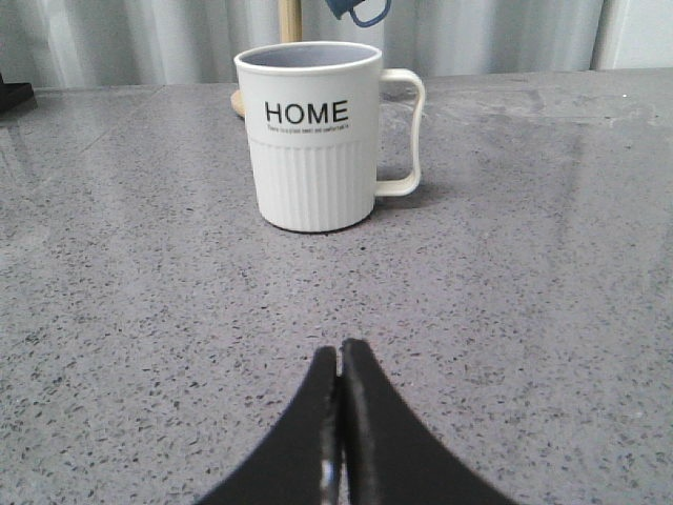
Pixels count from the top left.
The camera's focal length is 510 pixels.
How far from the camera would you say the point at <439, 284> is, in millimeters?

Approximately 254 millimeters.

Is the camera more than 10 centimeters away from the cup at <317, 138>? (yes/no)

yes

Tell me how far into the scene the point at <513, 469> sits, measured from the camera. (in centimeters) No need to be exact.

Close to 16 centimeters.

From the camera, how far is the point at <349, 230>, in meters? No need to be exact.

The point at <349, 230> sits about 0.31 meters away.

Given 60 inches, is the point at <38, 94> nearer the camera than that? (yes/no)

yes

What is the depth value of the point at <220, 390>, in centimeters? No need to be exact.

Somewhere near 19 centimeters.

